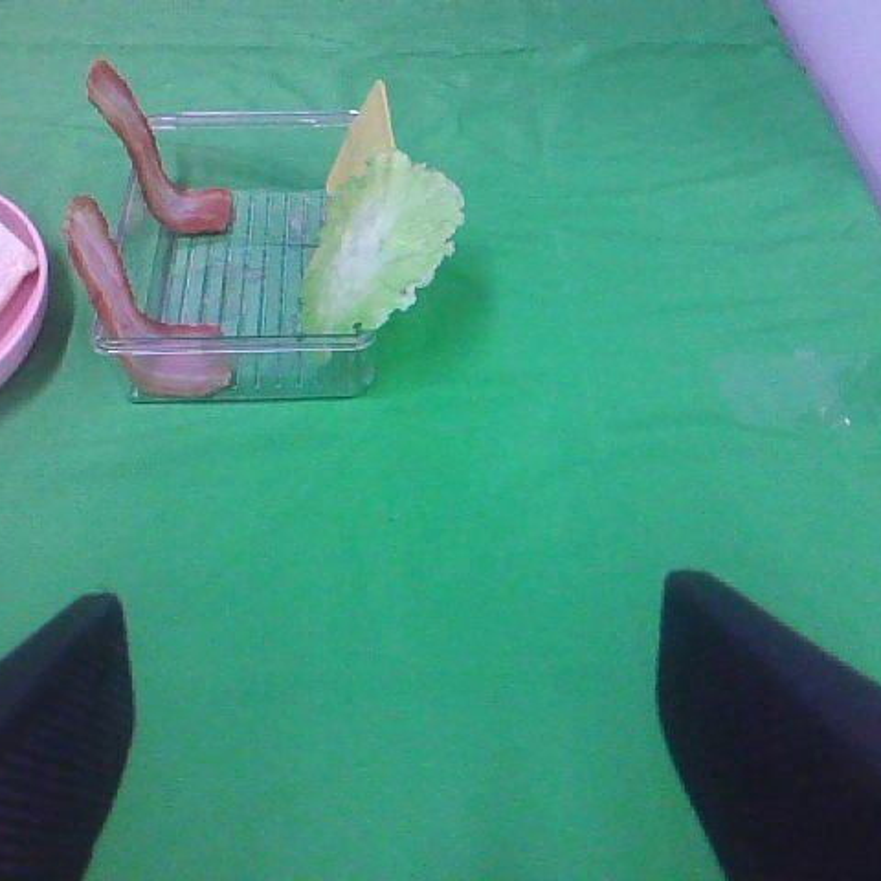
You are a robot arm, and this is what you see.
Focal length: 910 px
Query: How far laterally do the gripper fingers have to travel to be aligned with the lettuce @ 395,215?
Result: 0.014 metres to the right.
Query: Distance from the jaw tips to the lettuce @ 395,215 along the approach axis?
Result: Around 0.354 metres.
